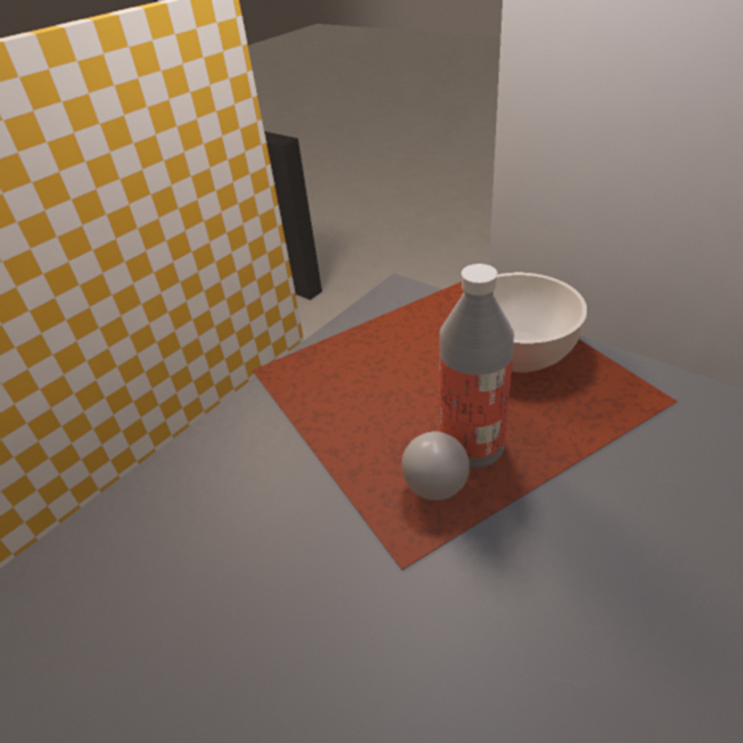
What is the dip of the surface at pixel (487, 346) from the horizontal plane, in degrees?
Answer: 63
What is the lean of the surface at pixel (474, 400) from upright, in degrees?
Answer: 0
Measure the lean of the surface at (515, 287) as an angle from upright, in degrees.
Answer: 6
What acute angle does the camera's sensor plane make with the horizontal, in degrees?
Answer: 50
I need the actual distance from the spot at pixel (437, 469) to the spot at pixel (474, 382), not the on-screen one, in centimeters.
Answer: 8.8
